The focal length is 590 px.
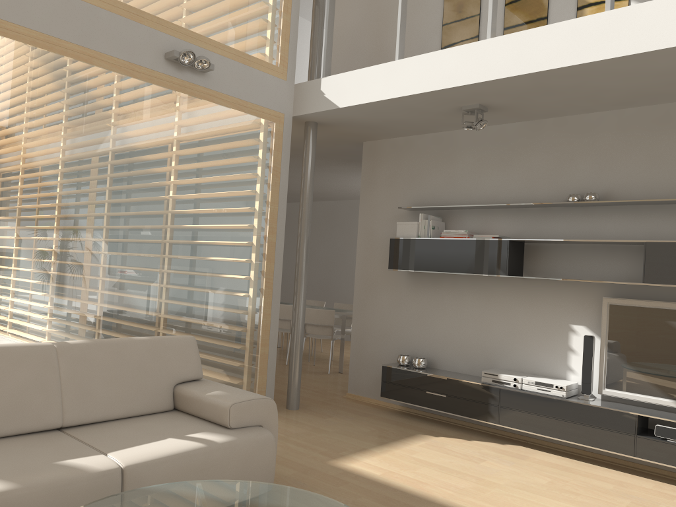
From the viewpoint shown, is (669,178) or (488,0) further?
(488,0)

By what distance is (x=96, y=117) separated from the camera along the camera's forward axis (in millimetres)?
4000

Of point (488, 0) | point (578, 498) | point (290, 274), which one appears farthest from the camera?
point (290, 274)

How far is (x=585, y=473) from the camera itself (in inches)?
162

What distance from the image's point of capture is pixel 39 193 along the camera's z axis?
373 centimetres

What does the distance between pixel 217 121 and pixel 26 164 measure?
5.08 ft

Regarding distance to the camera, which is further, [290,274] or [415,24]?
[290,274]

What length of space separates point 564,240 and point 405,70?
1.79 meters

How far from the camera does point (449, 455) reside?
4.33 meters

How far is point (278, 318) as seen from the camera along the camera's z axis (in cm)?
531

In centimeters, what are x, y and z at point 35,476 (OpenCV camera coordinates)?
(-120, 88, 232)

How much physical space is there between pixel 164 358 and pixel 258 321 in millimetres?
1700

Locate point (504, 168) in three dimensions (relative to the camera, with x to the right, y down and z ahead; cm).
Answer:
(146, -75, 514)

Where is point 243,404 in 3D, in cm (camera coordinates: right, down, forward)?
(-51, 82, 320)

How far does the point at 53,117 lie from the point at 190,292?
1598 millimetres

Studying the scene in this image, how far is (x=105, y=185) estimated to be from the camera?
4062mm

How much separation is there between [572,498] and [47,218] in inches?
148

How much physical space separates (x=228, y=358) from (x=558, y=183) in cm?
309

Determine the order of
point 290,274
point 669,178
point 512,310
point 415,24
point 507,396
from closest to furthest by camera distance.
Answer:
point 669,178 → point 507,396 → point 512,310 → point 415,24 → point 290,274

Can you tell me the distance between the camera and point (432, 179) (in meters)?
5.63

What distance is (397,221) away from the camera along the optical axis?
587 centimetres

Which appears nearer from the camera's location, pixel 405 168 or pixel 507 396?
pixel 507 396

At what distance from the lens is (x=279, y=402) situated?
5701mm
